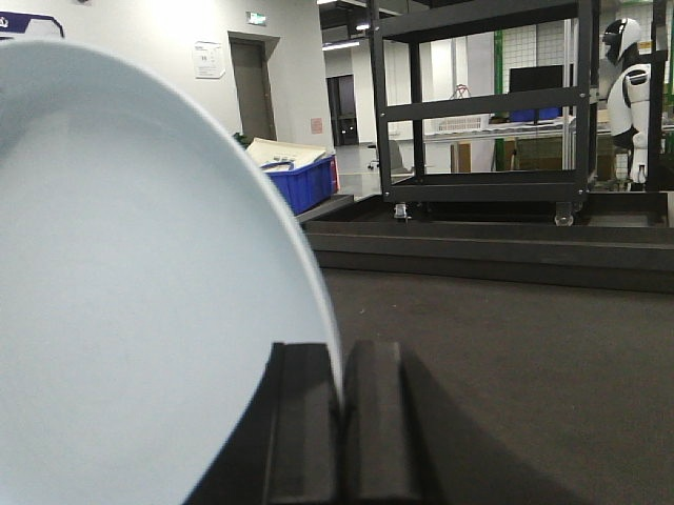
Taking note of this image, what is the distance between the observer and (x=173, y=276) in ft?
0.500

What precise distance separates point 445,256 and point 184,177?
37.65 inches

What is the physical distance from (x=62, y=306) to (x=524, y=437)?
536mm

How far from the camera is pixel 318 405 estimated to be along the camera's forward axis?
0.087 meters

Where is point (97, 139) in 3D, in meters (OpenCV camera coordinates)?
(-0.072, -0.029, 0.158)

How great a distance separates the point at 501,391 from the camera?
0.658m

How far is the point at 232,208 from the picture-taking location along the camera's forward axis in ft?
0.472

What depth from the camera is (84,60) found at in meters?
0.143

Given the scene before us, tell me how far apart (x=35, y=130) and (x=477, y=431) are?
15.4cm

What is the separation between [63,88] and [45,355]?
0.082 meters

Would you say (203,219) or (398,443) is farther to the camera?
(203,219)

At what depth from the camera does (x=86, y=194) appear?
0.161 metres

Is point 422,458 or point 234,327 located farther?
point 234,327

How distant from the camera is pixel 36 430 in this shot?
0.526ft

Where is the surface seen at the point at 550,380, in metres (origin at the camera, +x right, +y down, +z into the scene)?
(0.273, 0.186, 0.670)

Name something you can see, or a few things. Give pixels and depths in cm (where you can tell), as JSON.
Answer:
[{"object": "black wheeled rack", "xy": [480, 104]}, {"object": "plate", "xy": [138, 294], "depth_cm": 15.6}, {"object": "blue bin", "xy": [301, 181], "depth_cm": 201.7}, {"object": "table", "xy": [504, 347], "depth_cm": 76.6}]

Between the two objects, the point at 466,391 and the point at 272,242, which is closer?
the point at 272,242

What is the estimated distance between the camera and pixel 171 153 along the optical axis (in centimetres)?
15.0
